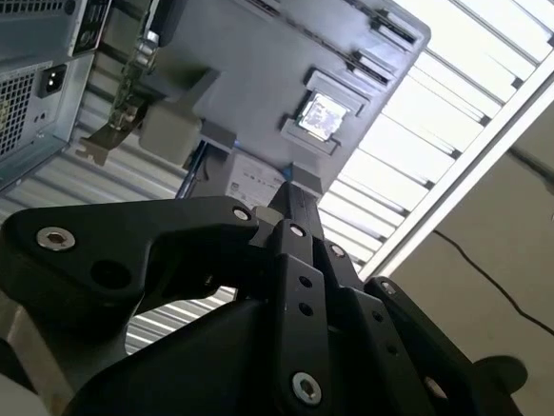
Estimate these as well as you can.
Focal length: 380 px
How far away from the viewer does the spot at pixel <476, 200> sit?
Approx. 1.261 meters.
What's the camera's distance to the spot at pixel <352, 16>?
Approx. 0.304 meters.
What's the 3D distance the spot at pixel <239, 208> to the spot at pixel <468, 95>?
Approx. 0.313 meters.
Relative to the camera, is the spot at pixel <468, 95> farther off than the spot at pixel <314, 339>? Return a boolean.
True
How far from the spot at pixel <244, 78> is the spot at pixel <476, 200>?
Approx. 1.170 meters.
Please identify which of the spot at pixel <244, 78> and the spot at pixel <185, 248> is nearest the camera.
The spot at pixel <185, 248>.
